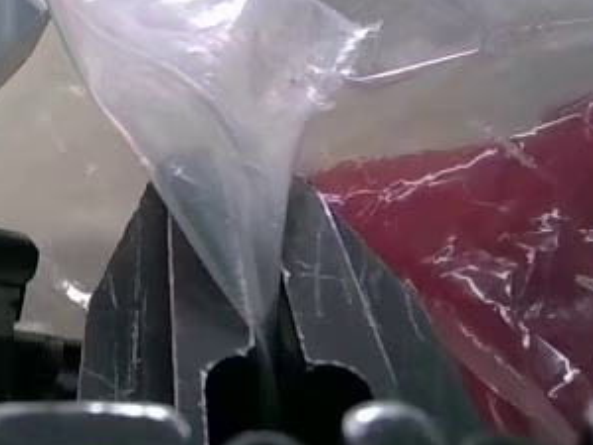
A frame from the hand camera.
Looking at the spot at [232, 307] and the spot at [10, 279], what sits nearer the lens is the spot at [232, 307].
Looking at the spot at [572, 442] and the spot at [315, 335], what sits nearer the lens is the spot at [315, 335].
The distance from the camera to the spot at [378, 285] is 7.9 centimeters.
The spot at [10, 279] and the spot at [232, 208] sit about 6.4 centimeters from each other.
